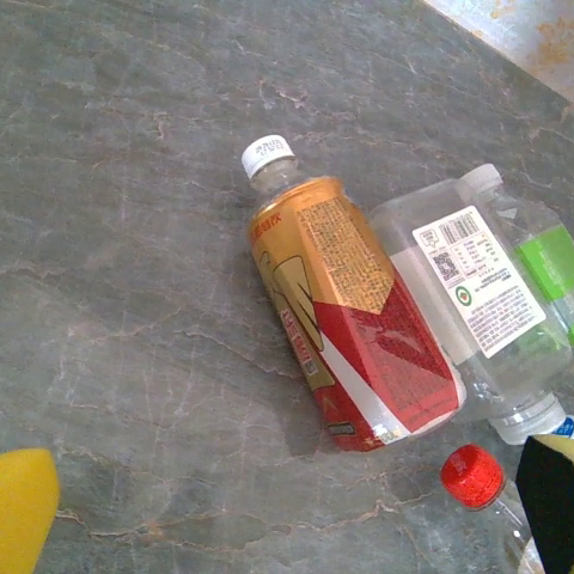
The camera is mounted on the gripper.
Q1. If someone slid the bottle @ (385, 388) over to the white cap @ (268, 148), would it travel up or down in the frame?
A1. up

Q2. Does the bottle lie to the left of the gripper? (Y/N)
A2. N

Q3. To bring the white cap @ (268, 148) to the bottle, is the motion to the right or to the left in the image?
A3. right

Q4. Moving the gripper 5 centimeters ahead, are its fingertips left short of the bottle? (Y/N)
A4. Y

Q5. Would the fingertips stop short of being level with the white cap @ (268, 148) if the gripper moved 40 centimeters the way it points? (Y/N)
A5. N

